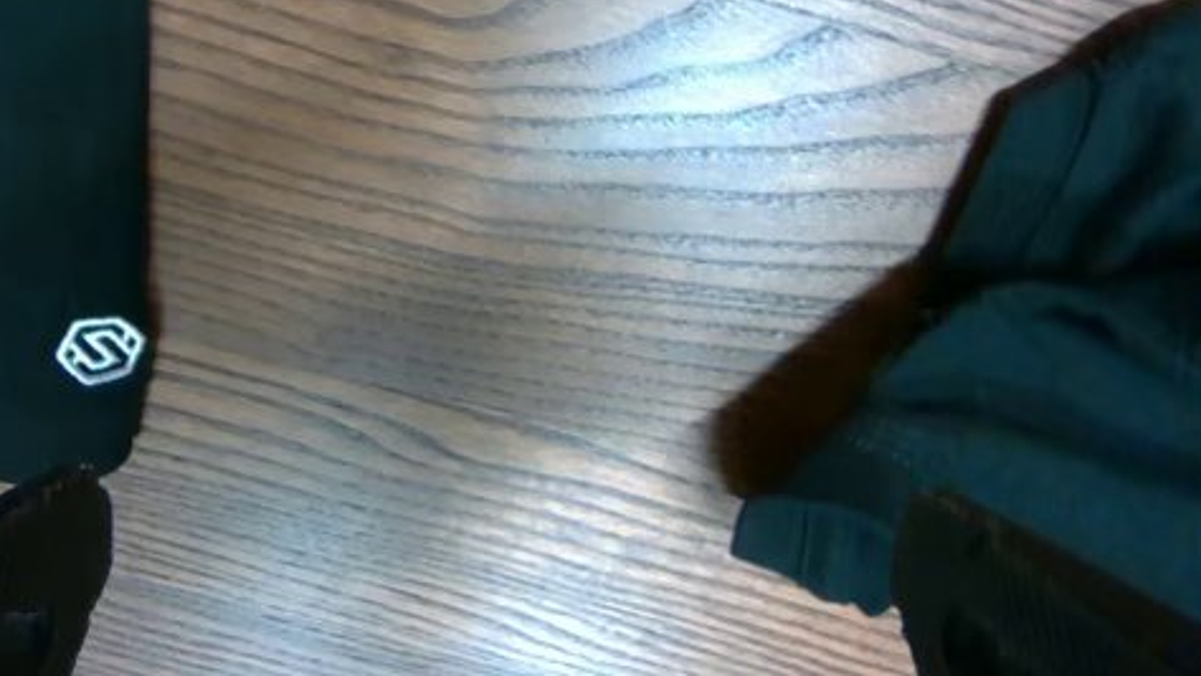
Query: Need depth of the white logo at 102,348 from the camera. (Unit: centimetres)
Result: 20.2
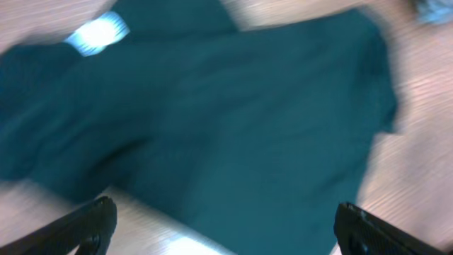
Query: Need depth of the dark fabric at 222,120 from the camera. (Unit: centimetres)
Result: 32.8
